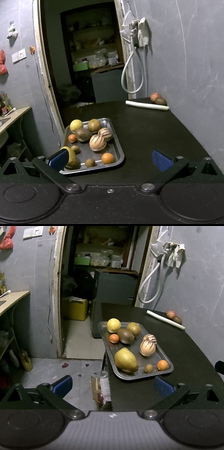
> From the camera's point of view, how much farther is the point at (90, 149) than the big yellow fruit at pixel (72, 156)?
8.4 centimeters
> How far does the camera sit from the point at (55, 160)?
10.2 centimeters
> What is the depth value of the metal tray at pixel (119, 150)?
38.5 centimeters
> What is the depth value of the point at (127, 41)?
91.9 centimeters
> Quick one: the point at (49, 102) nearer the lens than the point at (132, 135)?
nope
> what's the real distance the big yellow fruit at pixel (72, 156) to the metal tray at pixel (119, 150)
14.5 centimeters
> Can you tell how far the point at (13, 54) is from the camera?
88.7 centimeters
